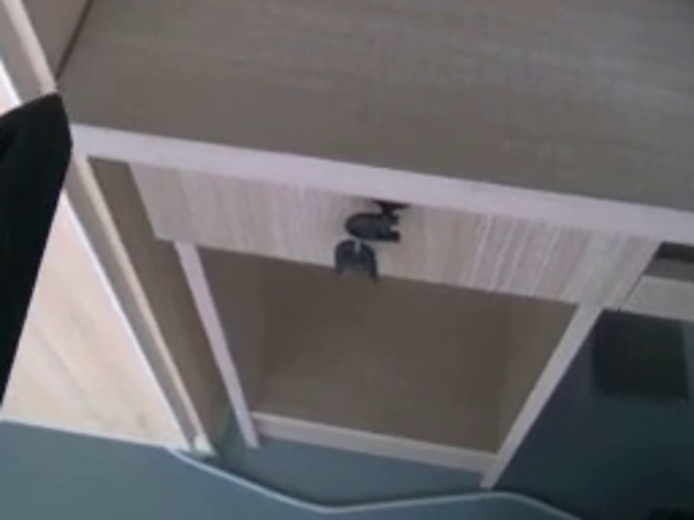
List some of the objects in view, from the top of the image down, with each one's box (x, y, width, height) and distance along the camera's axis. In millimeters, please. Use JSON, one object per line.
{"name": "black plastic object", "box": [344, 200, 63, 44], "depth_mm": 464}
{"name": "black plastic object", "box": [333, 238, 47, 44], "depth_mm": 489}

